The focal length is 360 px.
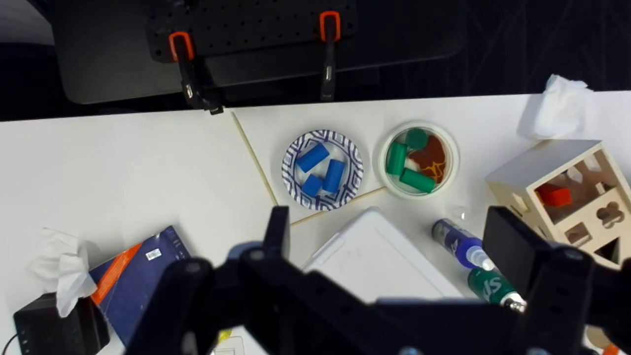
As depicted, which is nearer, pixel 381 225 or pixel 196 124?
pixel 381 225

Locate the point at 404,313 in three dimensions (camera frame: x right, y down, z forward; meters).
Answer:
(0.022, 0.034, 0.091)

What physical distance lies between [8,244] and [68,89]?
38.1 cm

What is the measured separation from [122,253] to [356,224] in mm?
437

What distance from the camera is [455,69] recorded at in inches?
59.27

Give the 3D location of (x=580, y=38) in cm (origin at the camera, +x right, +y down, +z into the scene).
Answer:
(109.0, -58.7, 150.7)

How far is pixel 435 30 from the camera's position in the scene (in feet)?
1.78

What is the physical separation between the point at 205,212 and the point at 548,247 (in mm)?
658

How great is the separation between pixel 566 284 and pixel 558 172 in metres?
0.61

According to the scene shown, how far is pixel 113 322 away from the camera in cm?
68.4

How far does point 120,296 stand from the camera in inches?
26.72

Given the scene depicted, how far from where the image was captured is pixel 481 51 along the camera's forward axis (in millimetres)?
1501

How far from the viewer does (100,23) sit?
54.1cm

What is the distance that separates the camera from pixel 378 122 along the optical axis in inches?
27.94

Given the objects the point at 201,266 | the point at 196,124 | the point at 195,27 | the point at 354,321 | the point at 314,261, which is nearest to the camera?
the point at 354,321

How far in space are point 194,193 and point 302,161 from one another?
221mm

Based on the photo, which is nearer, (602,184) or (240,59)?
(240,59)

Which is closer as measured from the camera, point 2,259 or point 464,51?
point 2,259

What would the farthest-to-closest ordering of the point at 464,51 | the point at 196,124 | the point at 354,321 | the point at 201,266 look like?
the point at 464,51 > the point at 196,124 > the point at 201,266 > the point at 354,321

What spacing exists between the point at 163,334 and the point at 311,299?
3.4cm

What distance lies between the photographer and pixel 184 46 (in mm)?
523

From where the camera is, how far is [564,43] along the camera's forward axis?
1507mm

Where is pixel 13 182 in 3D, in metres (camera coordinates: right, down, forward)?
(-0.584, 0.007, 0.693)
